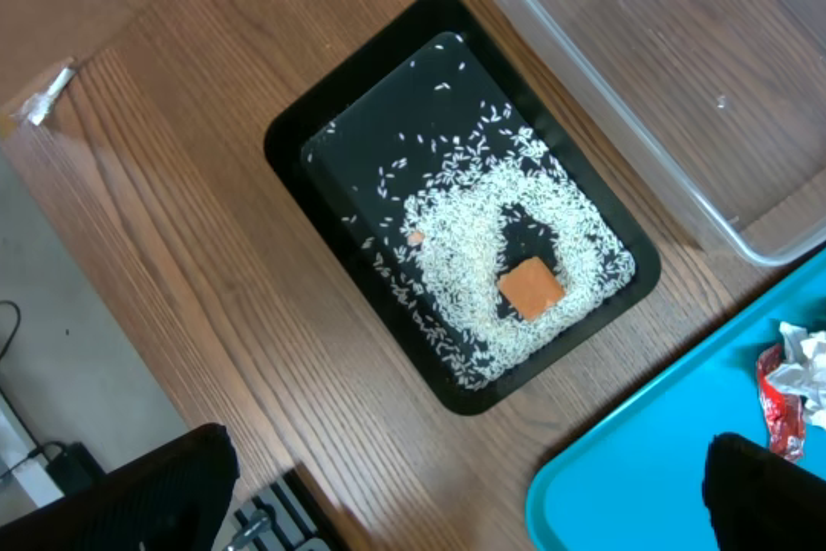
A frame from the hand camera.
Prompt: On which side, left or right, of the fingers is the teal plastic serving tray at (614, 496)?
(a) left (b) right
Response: b

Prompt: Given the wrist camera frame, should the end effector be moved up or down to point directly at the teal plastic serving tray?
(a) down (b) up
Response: a

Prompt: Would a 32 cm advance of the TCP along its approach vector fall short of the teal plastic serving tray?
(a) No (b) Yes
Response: a

